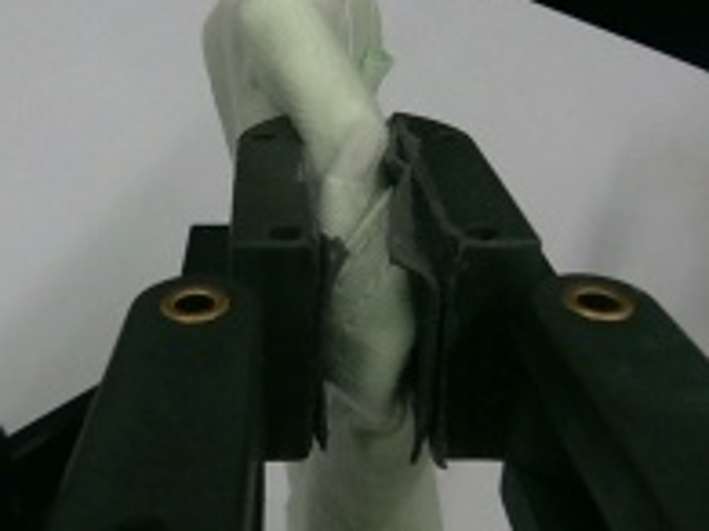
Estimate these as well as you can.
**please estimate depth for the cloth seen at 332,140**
Estimated at 4 inches.

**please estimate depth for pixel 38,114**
Estimated at 12 inches.

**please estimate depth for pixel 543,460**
Estimated at 3 inches.

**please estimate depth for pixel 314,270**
Estimated at 3 inches.

